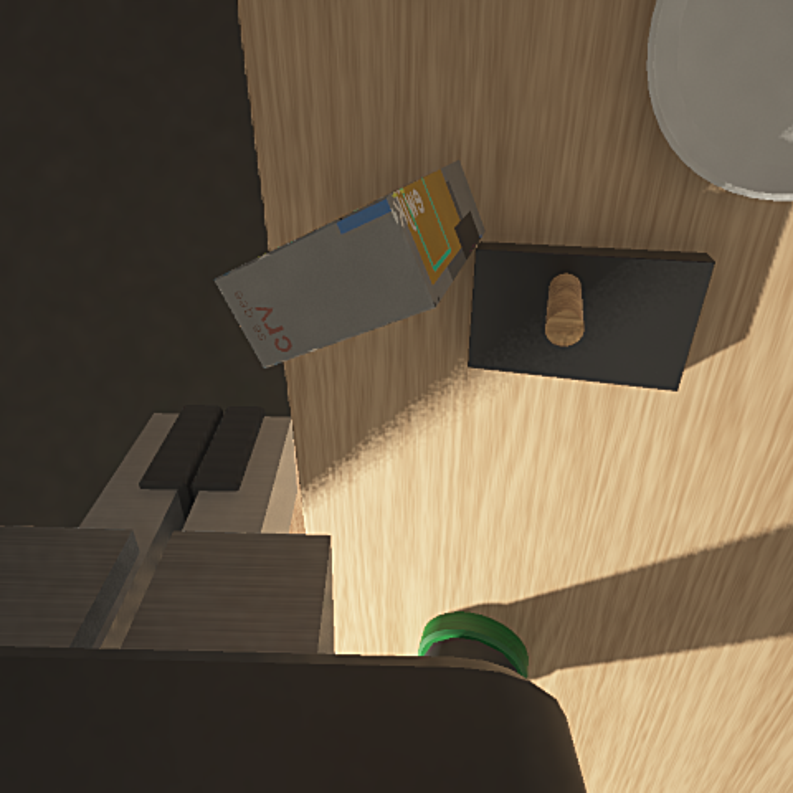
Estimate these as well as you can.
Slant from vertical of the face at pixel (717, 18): 90 deg
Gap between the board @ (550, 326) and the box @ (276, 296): 0.4cm
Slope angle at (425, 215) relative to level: 90 deg
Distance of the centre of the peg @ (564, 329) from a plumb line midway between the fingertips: 7.1cm
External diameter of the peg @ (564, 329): 1.5cm
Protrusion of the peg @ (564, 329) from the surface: 5.7cm
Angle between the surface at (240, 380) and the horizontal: 90 deg
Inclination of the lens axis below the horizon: 57 deg
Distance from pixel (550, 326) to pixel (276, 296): 11.2cm
